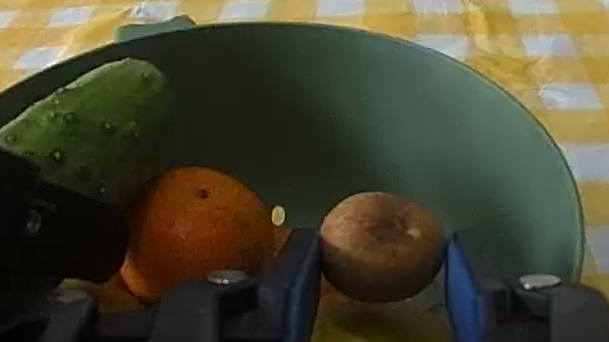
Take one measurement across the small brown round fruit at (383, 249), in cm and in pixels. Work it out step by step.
True span ≈ 2.2 cm
Opposite edges: (383, 193), (383, 303)
Span in pixels = 303 - 193 = 110 px
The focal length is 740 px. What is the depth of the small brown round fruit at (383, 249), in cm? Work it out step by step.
Distance from the camera = focal length * true span / span in pixels = 740 * 2.2 / 110 = 14.8 cm
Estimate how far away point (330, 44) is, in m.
0.266
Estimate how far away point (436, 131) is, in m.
0.249
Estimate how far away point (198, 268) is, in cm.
18.9
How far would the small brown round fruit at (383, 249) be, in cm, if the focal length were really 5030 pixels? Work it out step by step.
Distance from the camera = focal length * true span / span in pixels = 5030 * 2.2 / 110 = 100.6 cm
